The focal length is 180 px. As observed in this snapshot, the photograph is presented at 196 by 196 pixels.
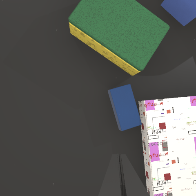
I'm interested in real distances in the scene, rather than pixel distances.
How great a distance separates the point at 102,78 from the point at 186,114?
10.4 cm

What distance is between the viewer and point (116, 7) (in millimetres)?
177

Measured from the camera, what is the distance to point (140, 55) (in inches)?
6.97

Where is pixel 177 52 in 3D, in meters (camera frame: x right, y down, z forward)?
(0.100, -0.057, 0.218)

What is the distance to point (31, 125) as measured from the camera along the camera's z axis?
0.647ft

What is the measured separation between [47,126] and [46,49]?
0.086m

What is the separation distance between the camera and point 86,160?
0.201 m

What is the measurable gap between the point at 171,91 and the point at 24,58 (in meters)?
0.176

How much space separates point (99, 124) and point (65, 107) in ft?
0.141

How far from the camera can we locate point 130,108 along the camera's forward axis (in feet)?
0.632

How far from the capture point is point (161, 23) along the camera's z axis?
0.181 m

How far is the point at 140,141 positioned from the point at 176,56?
0.114m

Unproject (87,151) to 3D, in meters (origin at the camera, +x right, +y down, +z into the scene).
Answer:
(-0.012, 0.061, 0.202)

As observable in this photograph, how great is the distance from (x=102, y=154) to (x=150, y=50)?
125 millimetres

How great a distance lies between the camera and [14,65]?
0.198 meters

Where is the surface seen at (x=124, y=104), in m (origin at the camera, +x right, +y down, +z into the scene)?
(0.029, 0.007, 0.192)

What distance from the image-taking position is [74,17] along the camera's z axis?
17.2cm

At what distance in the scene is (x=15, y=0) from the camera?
7.93 inches
